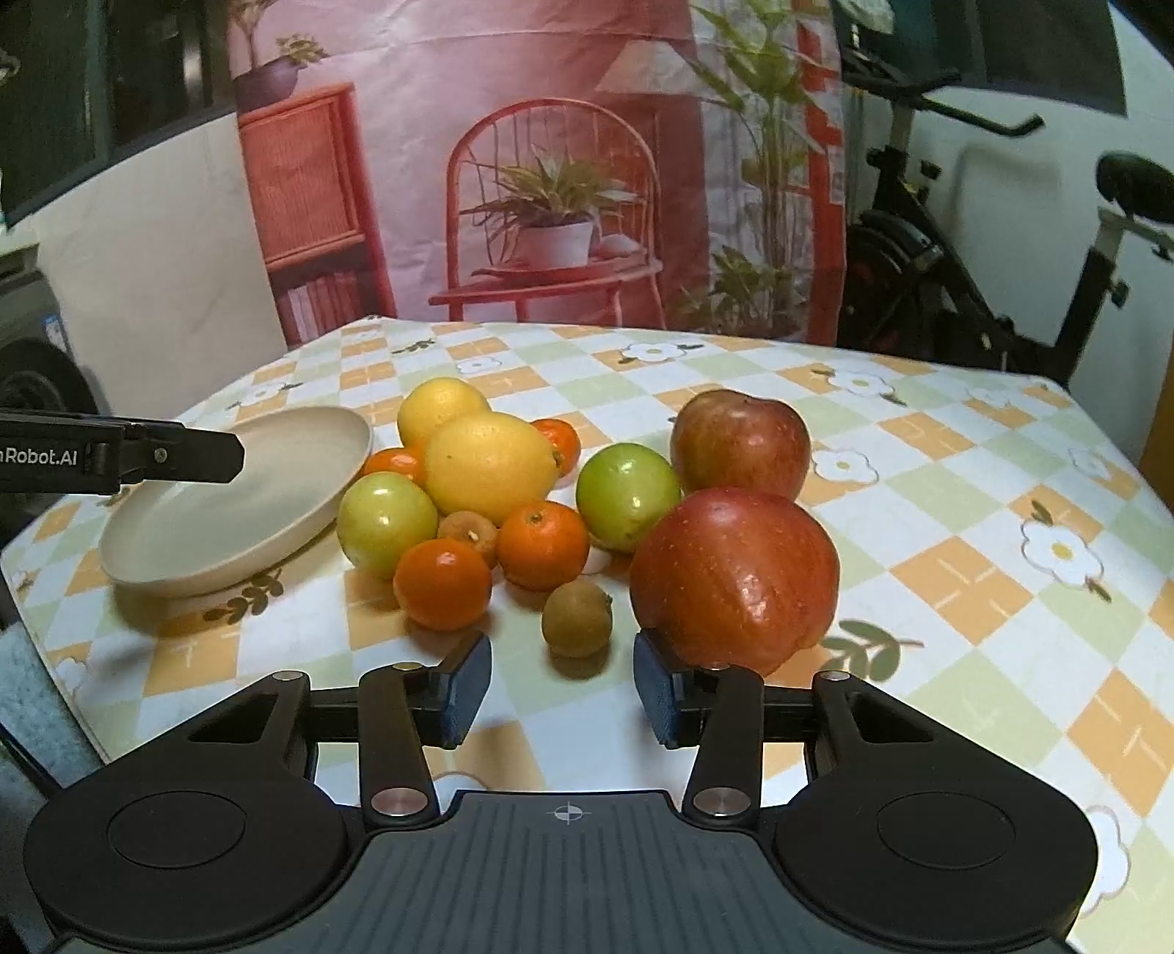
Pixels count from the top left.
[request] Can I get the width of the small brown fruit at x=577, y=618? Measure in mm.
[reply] For the small brown fruit at x=577, y=618, the width is 26 mm.
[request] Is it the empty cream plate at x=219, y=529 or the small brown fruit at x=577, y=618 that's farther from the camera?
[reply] Between the empty cream plate at x=219, y=529 and the small brown fruit at x=577, y=618, the greater distance from the camera belongs to the empty cream plate.
